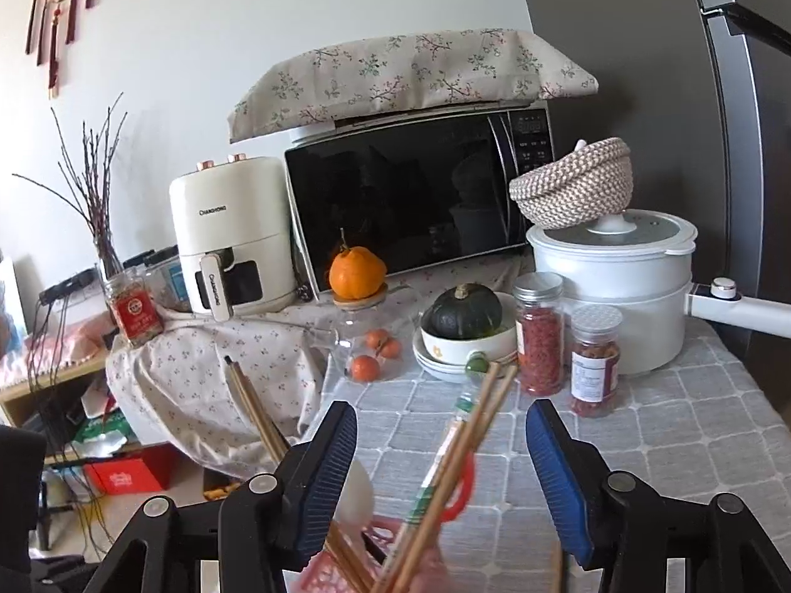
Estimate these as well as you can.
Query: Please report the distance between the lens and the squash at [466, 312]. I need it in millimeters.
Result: Approximately 513 mm.
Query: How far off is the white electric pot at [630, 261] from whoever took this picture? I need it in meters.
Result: Roughly 0.385 m.
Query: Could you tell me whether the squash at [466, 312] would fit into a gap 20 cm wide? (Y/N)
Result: Y
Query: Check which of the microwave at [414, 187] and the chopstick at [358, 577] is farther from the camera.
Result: The microwave is more distant.
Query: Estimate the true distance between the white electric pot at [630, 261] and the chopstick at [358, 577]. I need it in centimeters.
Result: Looks like 39.0 cm.
